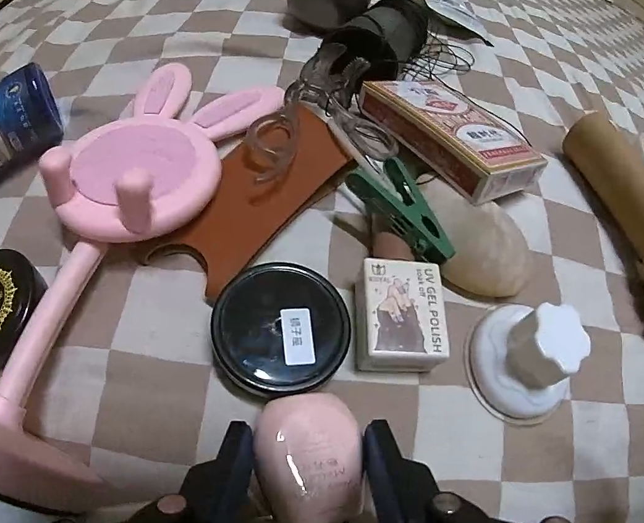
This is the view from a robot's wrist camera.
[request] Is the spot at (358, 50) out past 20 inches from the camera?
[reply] No.
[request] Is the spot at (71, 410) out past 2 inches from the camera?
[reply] Yes.
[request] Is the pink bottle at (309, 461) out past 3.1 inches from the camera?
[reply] Yes.
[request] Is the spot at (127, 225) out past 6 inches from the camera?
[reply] No.
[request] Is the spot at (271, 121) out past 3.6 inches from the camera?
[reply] Yes.
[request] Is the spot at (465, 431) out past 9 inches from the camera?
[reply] No.
